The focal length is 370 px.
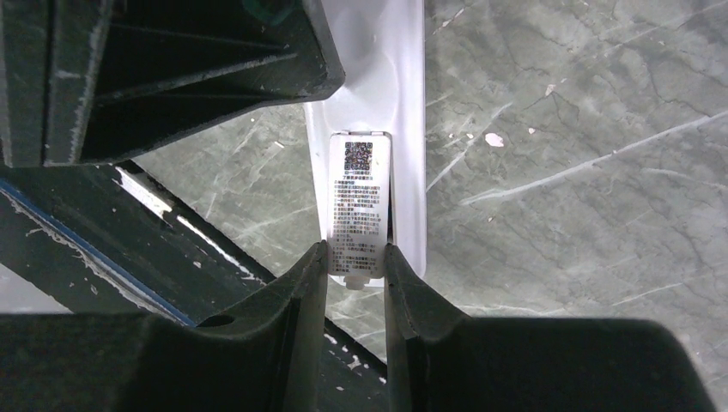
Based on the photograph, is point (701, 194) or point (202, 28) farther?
point (701, 194)

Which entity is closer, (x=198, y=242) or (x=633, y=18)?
(x=633, y=18)

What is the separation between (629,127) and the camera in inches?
5.91

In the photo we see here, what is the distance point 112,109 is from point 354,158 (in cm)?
7.9

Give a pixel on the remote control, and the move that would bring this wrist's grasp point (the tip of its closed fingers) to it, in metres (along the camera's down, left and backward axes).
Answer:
[405, 103], offset (-0.057, -0.019, 0.007)

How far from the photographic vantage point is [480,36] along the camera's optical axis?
0.476 feet

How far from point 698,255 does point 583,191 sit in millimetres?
62

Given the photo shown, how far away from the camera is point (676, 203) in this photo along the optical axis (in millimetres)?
160

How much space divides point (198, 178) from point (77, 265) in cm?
10.5

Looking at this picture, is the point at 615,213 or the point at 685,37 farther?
the point at 615,213

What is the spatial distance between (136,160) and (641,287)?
0.261 metres

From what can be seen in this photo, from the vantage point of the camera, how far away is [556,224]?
17.2 centimetres

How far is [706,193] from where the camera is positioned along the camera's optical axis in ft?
0.512

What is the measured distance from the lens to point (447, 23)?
0.145m

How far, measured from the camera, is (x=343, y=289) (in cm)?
20.6

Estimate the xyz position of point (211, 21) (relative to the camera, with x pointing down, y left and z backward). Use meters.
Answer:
(-0.037, 0.032, -0.075)

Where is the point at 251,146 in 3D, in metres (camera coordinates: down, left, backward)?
(-0.028, 0.058, -0.179)

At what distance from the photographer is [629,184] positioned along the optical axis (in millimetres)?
159
